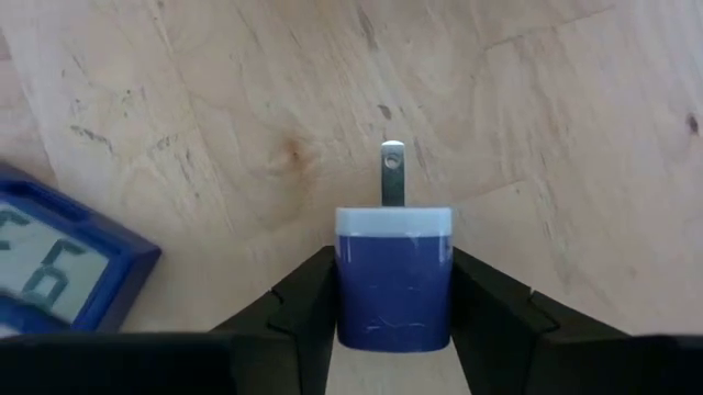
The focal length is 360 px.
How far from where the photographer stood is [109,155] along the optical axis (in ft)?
0.36

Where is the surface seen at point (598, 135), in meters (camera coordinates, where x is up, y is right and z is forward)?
(0.021, 0.081, 0.115)

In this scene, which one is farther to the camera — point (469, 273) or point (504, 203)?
point (504, 203)

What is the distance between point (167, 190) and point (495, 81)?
0.11 meters

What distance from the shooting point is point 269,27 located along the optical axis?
11.0 centimetres

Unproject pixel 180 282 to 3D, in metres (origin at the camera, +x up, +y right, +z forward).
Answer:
(-0.026, -0.054, 0.111)

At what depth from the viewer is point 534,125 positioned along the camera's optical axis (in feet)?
0.37

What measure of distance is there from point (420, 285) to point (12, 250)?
110 millimetres

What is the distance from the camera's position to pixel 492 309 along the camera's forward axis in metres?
0.07

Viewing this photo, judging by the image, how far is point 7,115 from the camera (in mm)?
107

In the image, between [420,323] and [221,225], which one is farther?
[221,225]

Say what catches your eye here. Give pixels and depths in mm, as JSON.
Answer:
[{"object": "small dark blue plug block", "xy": [393, 274], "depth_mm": 83}]

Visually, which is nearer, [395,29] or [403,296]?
[403,296]

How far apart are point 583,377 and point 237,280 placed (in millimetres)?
93

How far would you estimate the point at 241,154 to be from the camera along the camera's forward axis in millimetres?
110

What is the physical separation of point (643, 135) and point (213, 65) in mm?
141

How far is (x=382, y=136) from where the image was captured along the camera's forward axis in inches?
4.41

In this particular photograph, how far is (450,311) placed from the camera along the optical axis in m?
0.09
